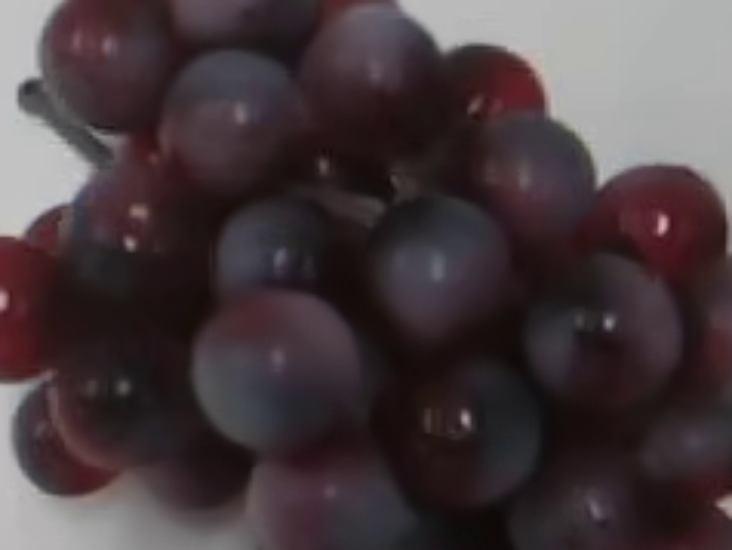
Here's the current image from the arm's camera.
Operator: The grape at 601,333 width, in mm? A rough figure will do.
Robot: About 21 mm, judging by the image.
Operator: Please report the distance between the lens and the grape at 601,333. (Unit: mm) A rough figure will do.
Robot: I'd say 190 mm.
